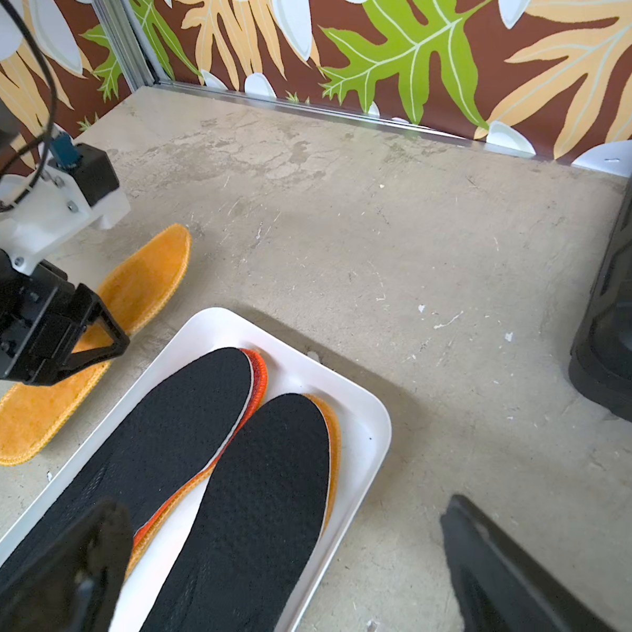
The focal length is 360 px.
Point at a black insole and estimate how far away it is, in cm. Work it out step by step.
Position in the image: (255, 532)
Endpoints: (201, 504), (311, 553)
Size in the image = sqrt((311 - 201)**2 + (553 - 504)**2) = 120 px
Physical size ~ 7.8 cm
Distance from the camera = focal length * physical size / size in the image = 360 * 7.8 / 120 = 23.4 cm
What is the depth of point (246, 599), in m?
0.21
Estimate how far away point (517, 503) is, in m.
0.23
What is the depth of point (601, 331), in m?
0.22
